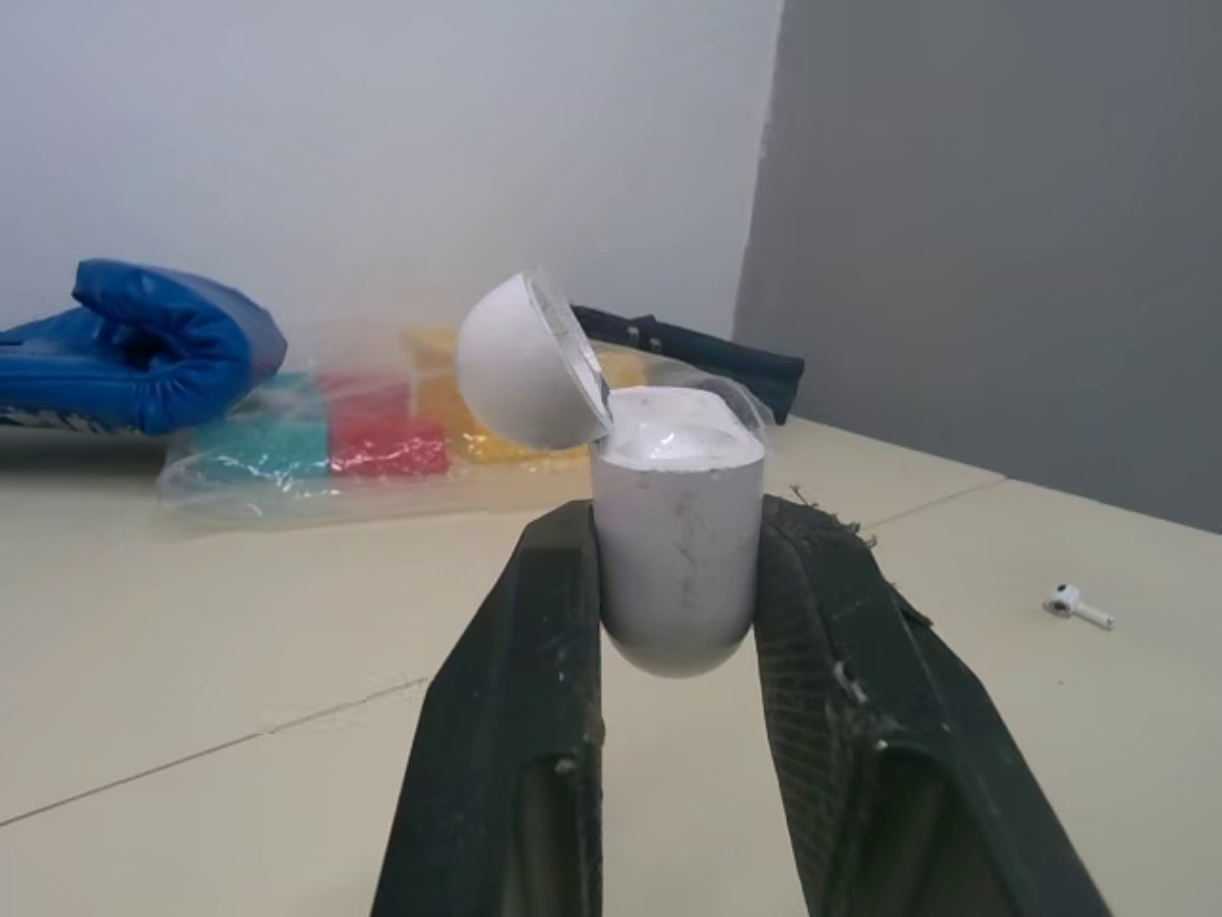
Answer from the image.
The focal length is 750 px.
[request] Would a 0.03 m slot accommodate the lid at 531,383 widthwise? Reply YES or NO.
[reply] YES.
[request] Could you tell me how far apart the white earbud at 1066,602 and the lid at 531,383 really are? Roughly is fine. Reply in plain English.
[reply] About 0.37 m, straight-line.
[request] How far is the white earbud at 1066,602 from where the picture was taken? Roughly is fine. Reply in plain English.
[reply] Roughly 0.36 m.
